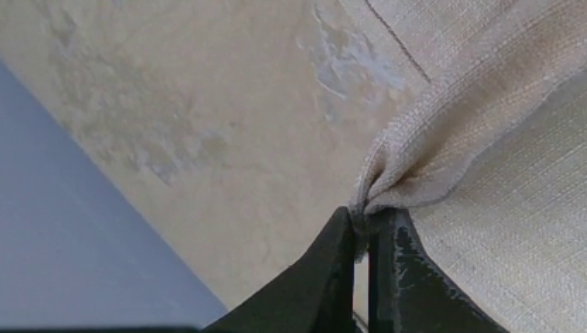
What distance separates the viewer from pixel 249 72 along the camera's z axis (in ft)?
0.768

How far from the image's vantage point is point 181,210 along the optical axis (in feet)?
1.107

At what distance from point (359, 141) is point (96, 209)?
0.778 ft

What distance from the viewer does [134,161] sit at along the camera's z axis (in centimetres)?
33.6

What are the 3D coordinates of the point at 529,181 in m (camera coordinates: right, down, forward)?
(0.070, 0.005, 0.172)

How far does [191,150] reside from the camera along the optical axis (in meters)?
0.294

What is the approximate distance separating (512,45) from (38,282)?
32.6 centimetres

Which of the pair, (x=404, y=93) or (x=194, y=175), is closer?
(x=404, y=93)

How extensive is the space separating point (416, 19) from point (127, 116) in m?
0.185

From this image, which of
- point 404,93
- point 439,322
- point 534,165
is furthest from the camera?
point 404,93

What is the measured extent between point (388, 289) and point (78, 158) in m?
0.322

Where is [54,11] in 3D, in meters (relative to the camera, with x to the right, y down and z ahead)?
(-0.109, -0.072, 0.299)

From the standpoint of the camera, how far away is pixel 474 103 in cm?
15.1

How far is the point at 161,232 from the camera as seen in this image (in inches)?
14.51

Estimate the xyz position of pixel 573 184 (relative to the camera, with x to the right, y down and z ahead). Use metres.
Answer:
(0.080, 0.006, 0.164)

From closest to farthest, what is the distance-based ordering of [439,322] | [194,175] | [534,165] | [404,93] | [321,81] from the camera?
1. [439,322]
2. [534,165]
3. [404,93]
4. [321,81]
5. [194,175]

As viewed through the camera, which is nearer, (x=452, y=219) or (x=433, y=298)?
(x=433, y=298)

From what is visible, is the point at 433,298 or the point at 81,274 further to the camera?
the point at 81,274

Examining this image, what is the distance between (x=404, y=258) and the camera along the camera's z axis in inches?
4.23

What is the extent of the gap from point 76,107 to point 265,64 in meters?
0.156

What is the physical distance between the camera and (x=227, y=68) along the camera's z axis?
0.789 ft

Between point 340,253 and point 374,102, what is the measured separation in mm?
97

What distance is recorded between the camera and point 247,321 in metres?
0.085
